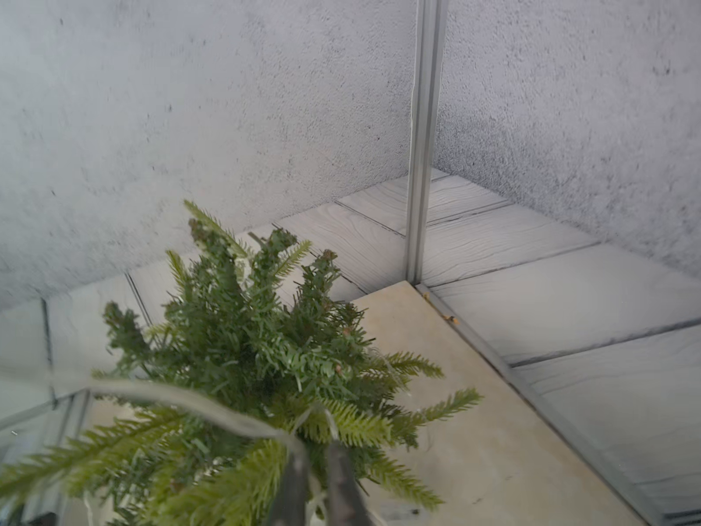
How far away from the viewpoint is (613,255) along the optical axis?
1.271 feet

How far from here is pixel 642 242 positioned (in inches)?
14.21

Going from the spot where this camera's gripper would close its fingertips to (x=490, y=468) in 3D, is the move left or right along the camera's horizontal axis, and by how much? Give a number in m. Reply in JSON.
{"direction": "right", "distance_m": 0.198}

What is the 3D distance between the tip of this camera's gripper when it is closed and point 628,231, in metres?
0.434

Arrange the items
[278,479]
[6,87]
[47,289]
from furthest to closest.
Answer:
[47,289], [6,87], [278,479]

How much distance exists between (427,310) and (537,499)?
31.7 cm

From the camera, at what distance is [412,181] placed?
588 mm

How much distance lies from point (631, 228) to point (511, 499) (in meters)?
0.334

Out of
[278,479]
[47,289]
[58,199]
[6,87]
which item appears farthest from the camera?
[47,289]

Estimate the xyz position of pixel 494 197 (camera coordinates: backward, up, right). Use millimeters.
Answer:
(-506, 96, 226)

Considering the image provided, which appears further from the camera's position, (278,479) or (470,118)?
(470,118)

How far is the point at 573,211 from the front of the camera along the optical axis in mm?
416

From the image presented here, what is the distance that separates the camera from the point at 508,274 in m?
0.522

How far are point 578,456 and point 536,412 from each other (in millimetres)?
64

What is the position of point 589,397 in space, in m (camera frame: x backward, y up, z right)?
(-0.441, -0.176, 0.331)

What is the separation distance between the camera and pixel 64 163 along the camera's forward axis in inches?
13.69

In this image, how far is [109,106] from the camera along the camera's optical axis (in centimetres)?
34.5

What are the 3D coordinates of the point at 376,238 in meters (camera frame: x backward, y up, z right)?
(-0.618, 0.045, 0.048)

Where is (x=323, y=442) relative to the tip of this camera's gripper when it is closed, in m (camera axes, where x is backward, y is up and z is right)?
(-0.065, -0.037, -0.005)

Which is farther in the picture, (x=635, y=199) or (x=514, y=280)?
(x=514, y=280)

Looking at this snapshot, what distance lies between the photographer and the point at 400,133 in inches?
21.44

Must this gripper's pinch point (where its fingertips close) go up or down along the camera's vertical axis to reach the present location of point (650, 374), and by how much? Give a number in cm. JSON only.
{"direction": "down", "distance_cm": 6.6}

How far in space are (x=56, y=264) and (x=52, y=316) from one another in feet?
0.304

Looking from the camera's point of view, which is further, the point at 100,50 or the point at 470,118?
the point at 470,118

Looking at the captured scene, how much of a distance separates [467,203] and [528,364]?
0.888ft

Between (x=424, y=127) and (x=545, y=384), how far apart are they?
0.438 m

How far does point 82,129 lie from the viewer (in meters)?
0.342
